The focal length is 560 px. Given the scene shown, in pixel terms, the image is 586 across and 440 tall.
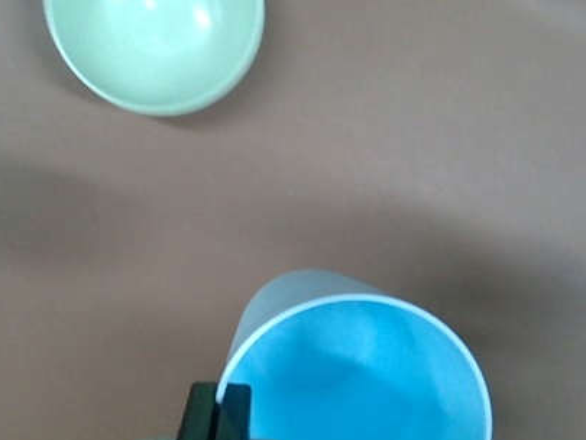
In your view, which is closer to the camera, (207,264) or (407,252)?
(207,264)

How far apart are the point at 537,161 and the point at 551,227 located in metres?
0.060

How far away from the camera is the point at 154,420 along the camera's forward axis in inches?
17.69

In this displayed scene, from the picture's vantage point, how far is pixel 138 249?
1.388 feet

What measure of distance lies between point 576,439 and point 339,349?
0.428m

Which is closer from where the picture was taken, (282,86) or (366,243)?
(282,86)

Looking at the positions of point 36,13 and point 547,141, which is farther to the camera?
point 547,141

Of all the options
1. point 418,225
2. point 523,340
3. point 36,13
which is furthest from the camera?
point 523,340

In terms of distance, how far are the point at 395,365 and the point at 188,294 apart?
26.0 cm

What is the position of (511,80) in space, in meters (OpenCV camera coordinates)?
(0.175, -0.112, 0.464)

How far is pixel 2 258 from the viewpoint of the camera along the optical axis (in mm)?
403

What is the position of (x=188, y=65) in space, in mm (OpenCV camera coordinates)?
(-73, -108, 388)

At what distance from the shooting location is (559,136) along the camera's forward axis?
482mm

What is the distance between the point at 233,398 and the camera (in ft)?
0.490

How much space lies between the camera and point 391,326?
8.39 inches

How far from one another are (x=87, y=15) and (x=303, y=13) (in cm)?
15.5

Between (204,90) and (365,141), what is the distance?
0.141 meters

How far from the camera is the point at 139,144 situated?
0.410 m

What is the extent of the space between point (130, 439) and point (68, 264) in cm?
15.5

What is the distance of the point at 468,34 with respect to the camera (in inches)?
17.68

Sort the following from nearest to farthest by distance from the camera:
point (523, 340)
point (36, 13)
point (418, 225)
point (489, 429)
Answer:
point (489, 429), point (36, 13), point (418, 225), point (523, 340)

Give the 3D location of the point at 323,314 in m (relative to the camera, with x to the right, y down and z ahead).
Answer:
(0.012, 0.039, 0.234)

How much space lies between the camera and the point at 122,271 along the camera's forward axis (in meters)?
0.423
